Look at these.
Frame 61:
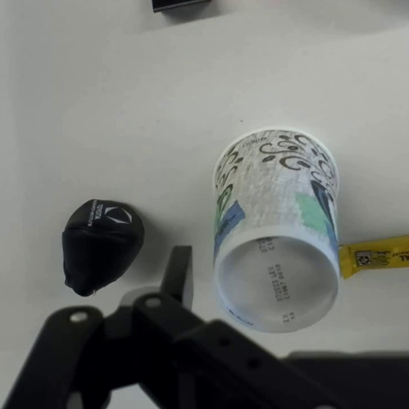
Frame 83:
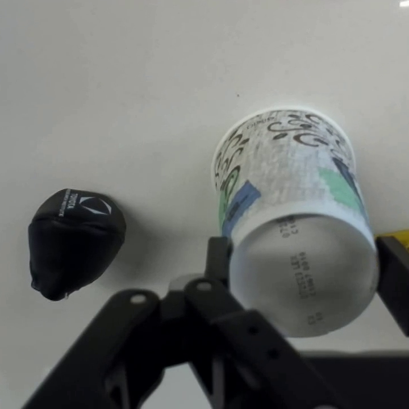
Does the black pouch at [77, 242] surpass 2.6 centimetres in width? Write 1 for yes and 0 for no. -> 1
